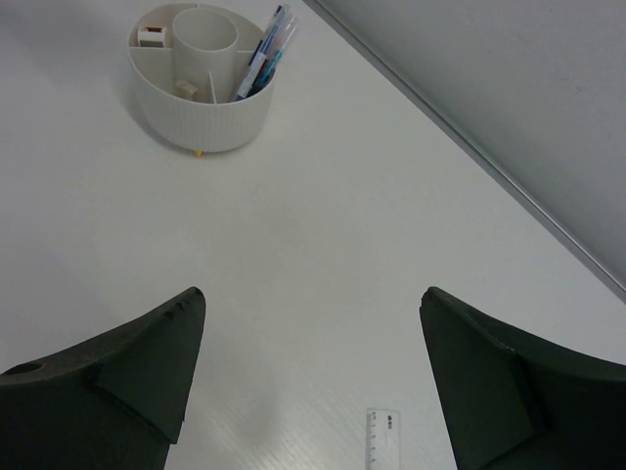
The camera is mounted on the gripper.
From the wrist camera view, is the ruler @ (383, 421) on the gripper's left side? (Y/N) N
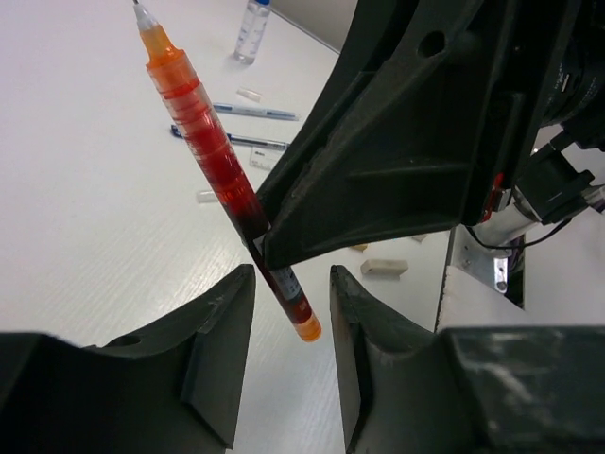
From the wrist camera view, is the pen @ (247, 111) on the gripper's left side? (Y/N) Y
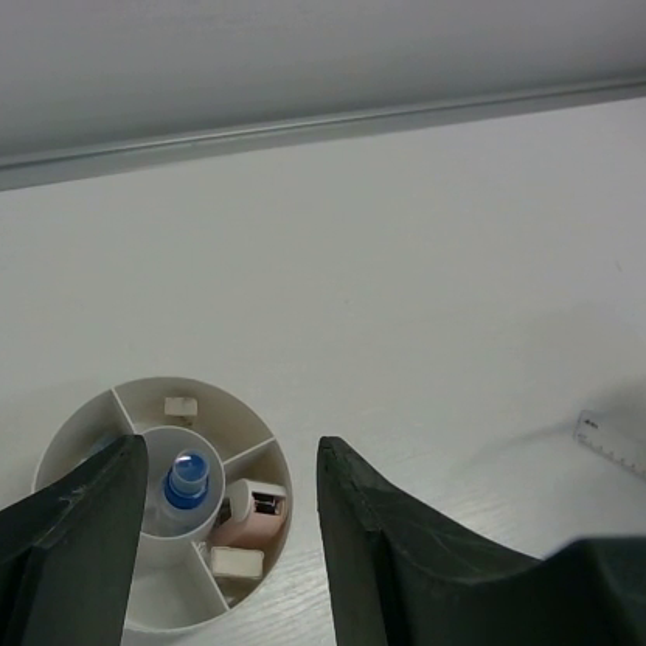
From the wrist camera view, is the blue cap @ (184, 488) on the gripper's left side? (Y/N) Y
